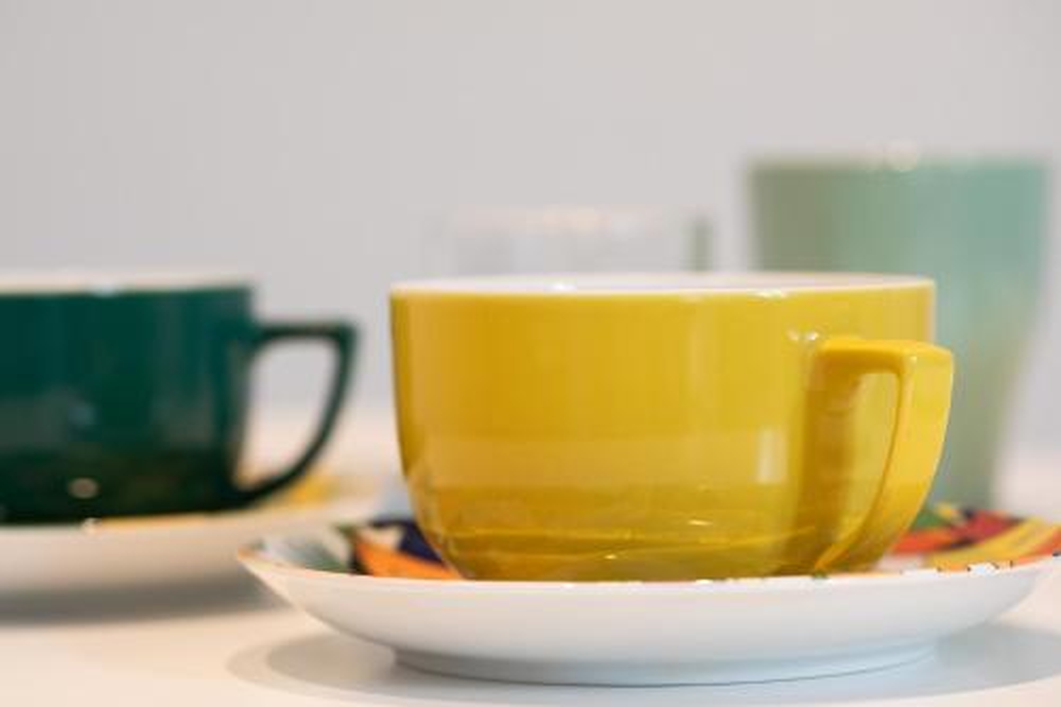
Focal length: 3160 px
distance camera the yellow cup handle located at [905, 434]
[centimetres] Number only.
55.5
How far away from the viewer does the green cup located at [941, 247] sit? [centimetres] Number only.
75.8
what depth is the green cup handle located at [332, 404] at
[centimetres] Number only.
75.0
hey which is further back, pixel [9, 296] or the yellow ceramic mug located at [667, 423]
pixel [9, 296]
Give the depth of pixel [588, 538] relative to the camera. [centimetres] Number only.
56.5
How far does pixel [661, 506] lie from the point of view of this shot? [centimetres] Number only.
56.1
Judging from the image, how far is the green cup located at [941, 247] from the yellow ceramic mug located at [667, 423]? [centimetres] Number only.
21.4
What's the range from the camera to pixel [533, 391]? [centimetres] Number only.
56.7
